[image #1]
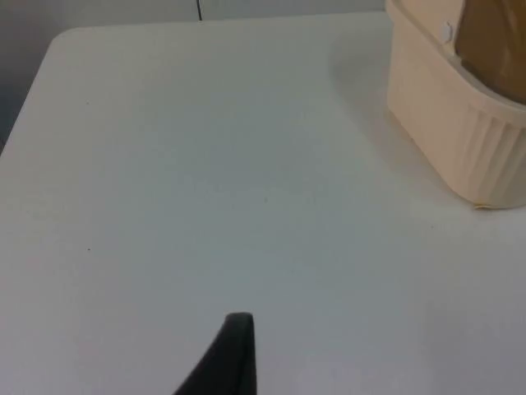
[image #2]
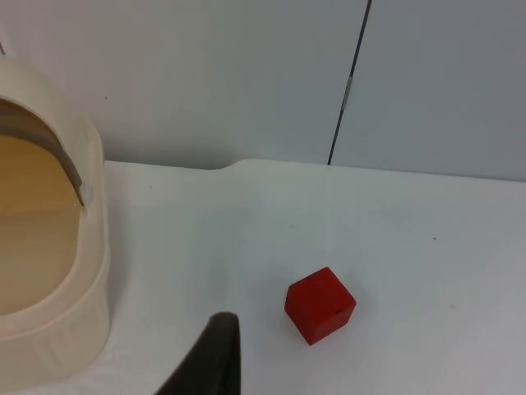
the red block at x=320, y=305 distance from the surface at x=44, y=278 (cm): 29.9
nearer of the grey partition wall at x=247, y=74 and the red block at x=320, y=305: red block
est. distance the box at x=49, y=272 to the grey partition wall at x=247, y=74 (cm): 31.6
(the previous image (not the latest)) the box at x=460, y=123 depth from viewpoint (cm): 44.6
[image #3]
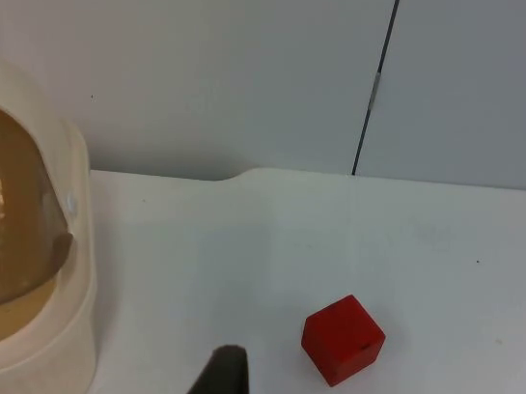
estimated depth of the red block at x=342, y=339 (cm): 49.2
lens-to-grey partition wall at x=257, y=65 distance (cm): 59.5
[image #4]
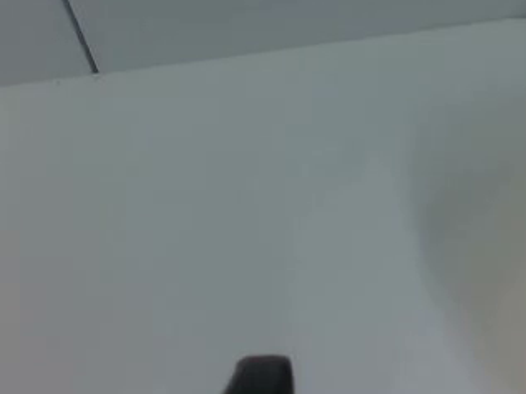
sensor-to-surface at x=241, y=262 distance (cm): 54.6
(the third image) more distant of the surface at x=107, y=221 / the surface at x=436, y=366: surface at x=107, y=221
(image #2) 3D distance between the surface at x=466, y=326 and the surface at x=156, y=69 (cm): 45.7
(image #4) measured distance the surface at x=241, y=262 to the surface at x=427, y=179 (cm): 11.3
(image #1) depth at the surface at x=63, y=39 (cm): 72.4
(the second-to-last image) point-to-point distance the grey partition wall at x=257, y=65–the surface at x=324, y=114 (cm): 9.2
